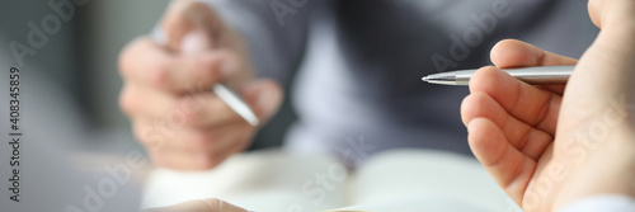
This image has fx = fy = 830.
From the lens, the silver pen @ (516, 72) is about 19 inches away.
